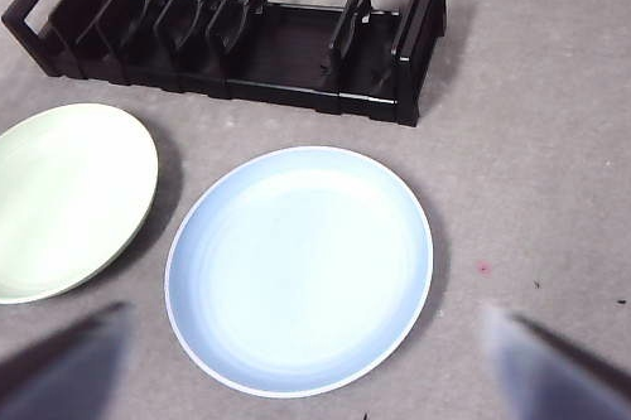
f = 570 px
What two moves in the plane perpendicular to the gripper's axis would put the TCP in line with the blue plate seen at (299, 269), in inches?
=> Shift 0.6 in left and 5.3 in down.
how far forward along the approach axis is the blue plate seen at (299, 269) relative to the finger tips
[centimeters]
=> Approximately 27.9 cm.
